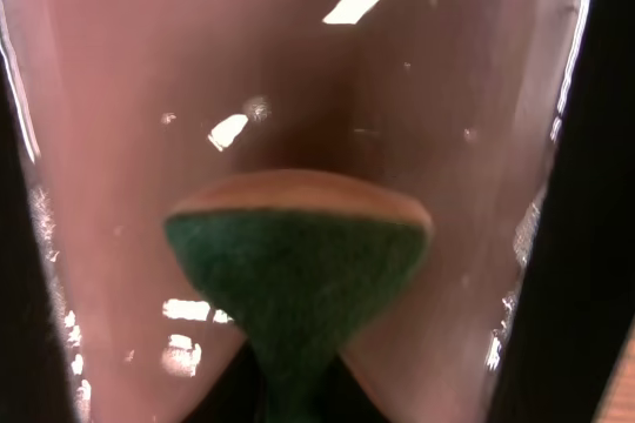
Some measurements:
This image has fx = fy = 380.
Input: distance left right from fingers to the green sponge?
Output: 0.3 cm right
